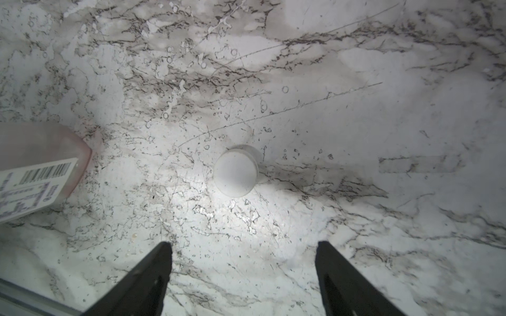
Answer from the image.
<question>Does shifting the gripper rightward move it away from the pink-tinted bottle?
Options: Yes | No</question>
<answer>Yes</answer>
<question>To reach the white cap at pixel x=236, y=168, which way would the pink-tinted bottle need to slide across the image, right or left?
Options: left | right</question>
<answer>right</answer>
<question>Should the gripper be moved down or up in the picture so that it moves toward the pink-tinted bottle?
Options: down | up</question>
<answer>up</answer>
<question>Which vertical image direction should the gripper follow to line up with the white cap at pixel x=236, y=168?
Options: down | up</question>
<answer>up</answer>
